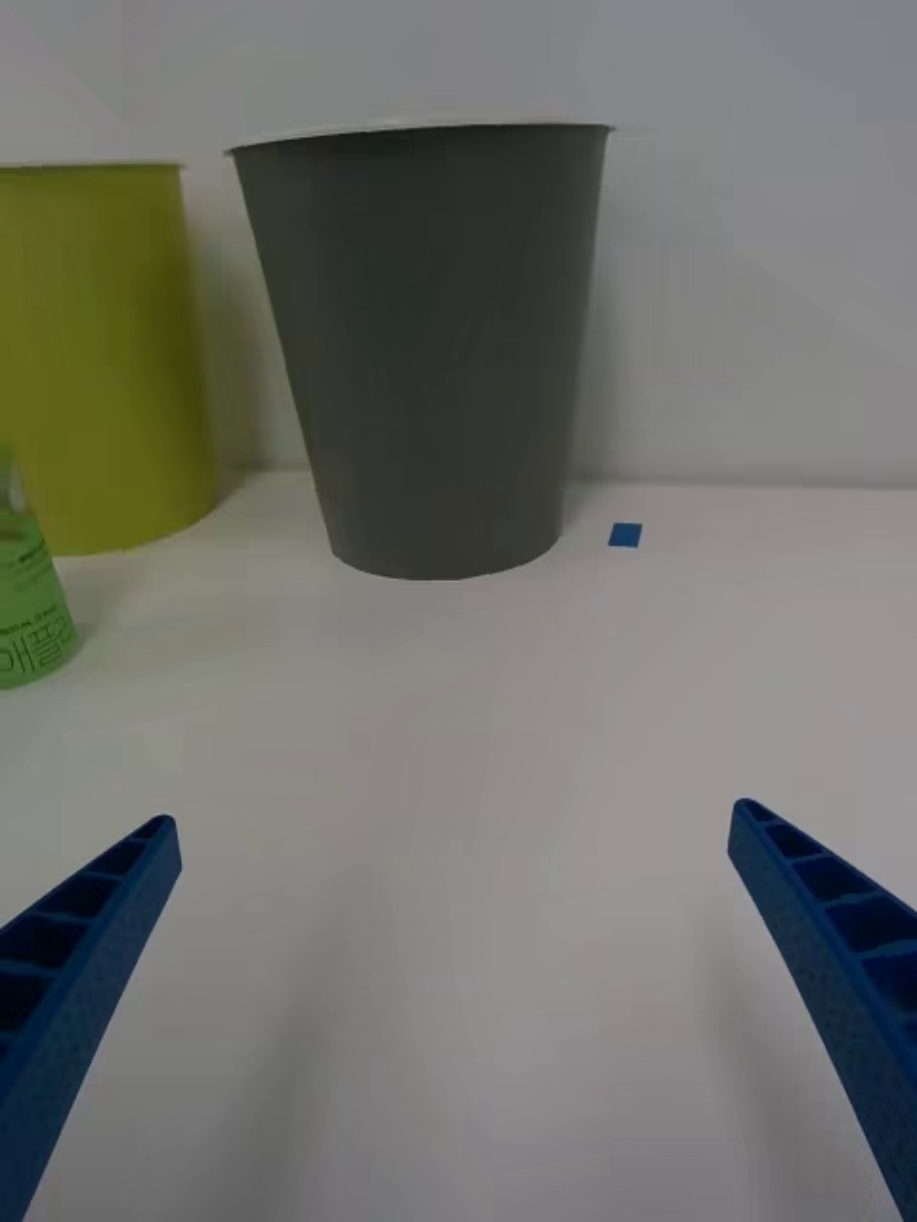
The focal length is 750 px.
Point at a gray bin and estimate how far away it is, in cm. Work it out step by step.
Pixel: (430, 346)
Endpoints: (418, 128), (434, 580)
Apparent span = √((434 − 418)² + (580 − 128)²) = 452 px
Actual span ≈ 22.7 cm
Depth = focal length × actual span ÷ apparent span = 750 × 22.7 ÷ 452 = 37.7 cm
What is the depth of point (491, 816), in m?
0.277
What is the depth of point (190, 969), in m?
0.228
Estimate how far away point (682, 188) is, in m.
0.479
